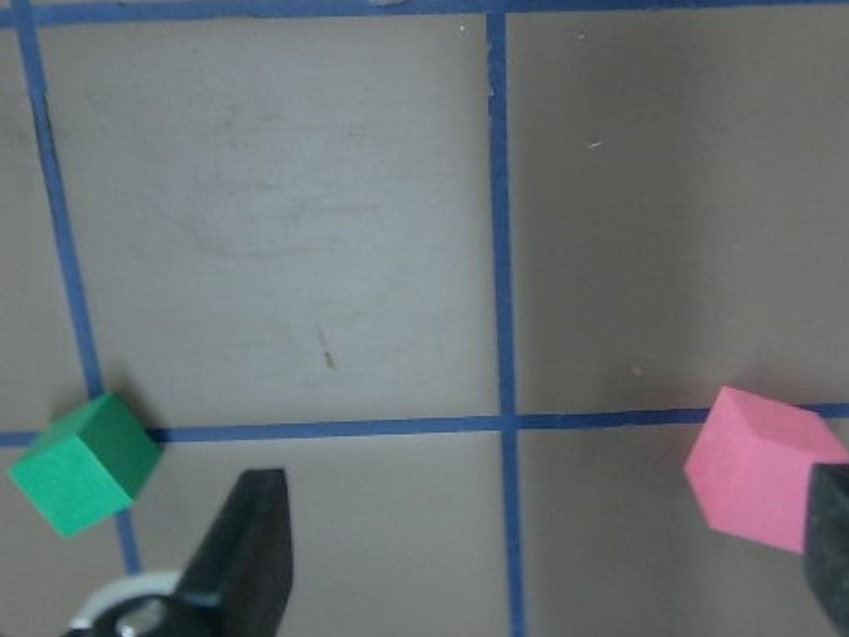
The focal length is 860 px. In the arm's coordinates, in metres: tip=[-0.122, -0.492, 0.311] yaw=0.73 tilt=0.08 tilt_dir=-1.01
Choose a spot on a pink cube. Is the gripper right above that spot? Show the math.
Pink cube: at (759, 446)
Going straight down, the gripper lands at: (527, 178)
Offset right in the picture ≈ 0.118 m
Offset up in the picture ≈ -0.131 m
Picture right, in the arm's axes = (cos(yaw), sin(yaw)) = (cos(0.73), sin(0.73)) = (0.745, 0.667)
Picture up, in the arm's axes = (-sin(yaw), cos(yaw)) = (-0.667, 0.745)
Move = offset right × picture right + offset up × picture up = 0.118 × (0.745, 0.667) + (-0.131) × (-0.667, 0.745) = (0.175, -0.019) m
New position = tip + move = (-0.122, -0.492) + (0.175, -0.019) = (0.053, -0.511) m
Distance to move = √(0.175² + (-0.019)²) = 0.176 m
Lined up (within 0.02 m)? 0.176 ≥ 0.02, so no
